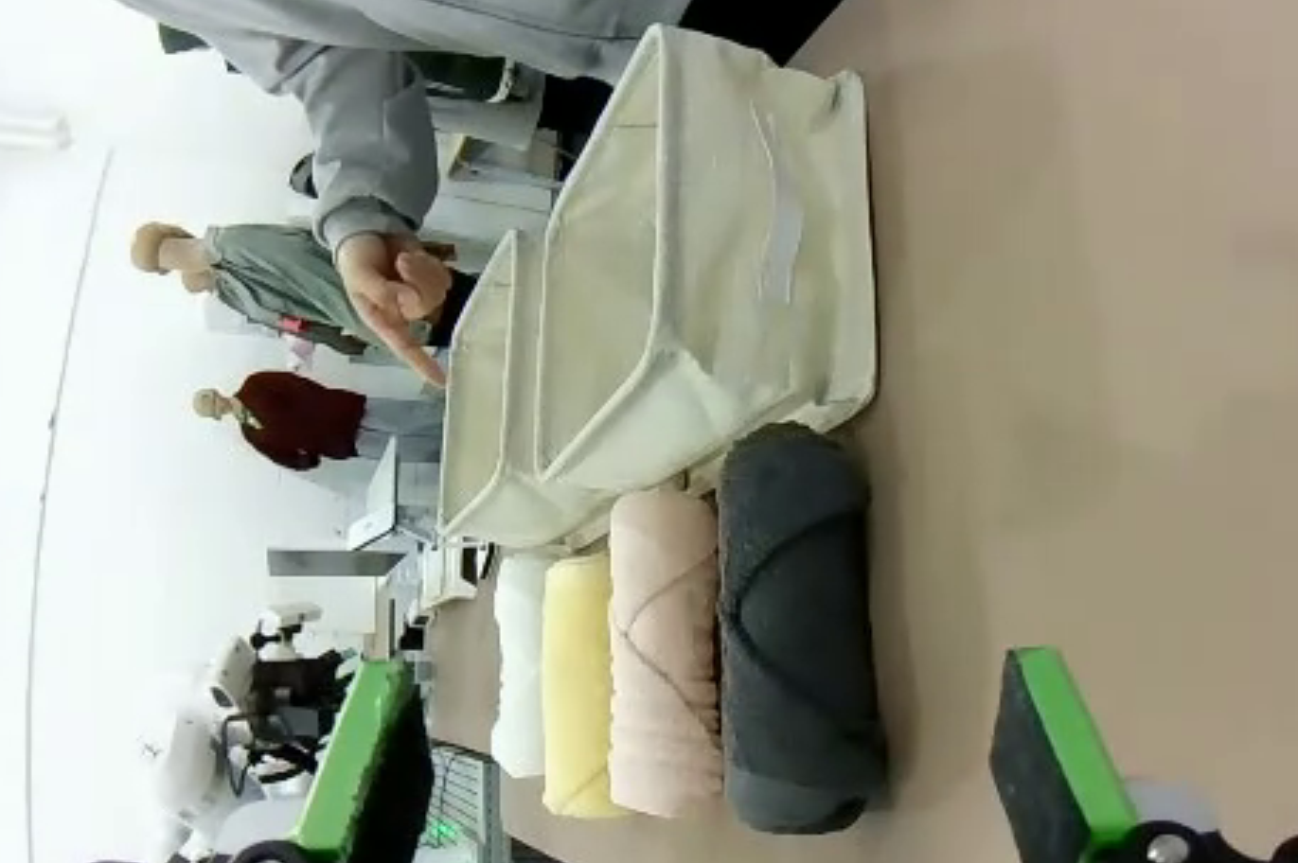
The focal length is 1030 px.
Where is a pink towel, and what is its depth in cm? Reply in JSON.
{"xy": [666, 572], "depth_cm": 66.6}
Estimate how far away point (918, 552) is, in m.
0.505
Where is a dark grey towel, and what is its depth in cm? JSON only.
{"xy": [799, 694], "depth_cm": 48.5}
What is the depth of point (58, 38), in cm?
404.1
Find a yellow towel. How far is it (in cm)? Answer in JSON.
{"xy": [577, 586], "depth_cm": 80.7}
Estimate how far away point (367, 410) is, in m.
5.011
